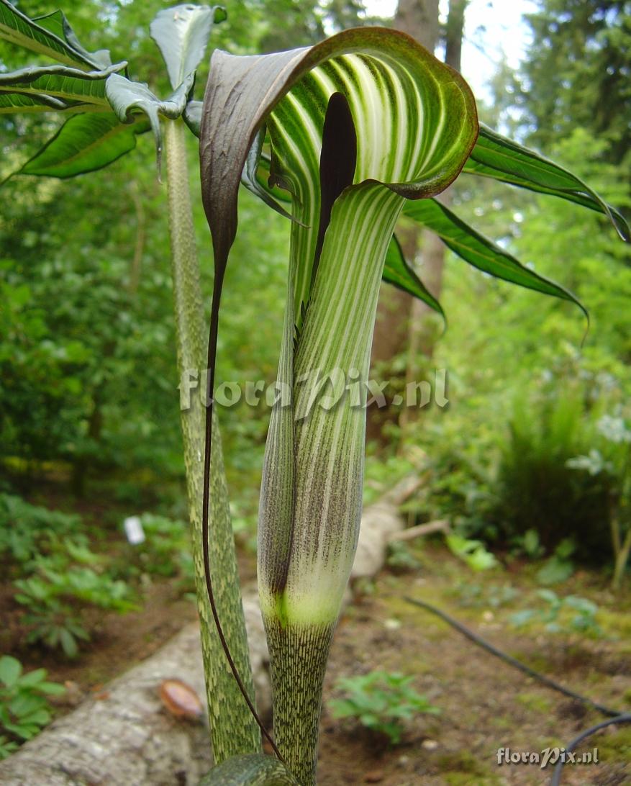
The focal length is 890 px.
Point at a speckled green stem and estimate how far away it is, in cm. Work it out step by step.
Pixel: (193, 432)
Edges: (170, 125), (236, 752)
Span in the image = sqrt((236 - 170)**2 + (752 - 125)**2) = 630 px
True span ~ 20.1 cm
Distance = focal length * true span / span in the image = 890 * 20.1 / 630 = 28.4 cm
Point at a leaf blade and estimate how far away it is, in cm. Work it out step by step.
Pixel: (483, 250)
Edges: (408, 204), (587, 315)
Span in the image = sqrt((587 - 408)**2 + (315 - 204)**2) = 211 px
True span ~ 7.9 cm
Distance = focal length * true span / span in the image = 890 * 7.9 / 211 = 33.3 cm
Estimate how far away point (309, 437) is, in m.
0.269
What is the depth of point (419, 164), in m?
0.260
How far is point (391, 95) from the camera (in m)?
0.251
